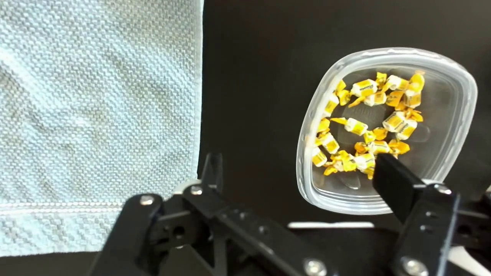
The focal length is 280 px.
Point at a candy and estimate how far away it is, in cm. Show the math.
Location: (392, 124)
Edges: (387, 129), (404, 114)
Span in pixels = sqrt((404 - 387)^2 + (129 - 114)^2) = 23 px
True span ≈ 2.6 cm
Depth = focal length * true span / span in pixels = 280 * 2.6 / 23 = 31.7 cm
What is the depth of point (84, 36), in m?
0.244
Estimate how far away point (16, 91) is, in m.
0.248
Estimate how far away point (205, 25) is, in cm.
26.2
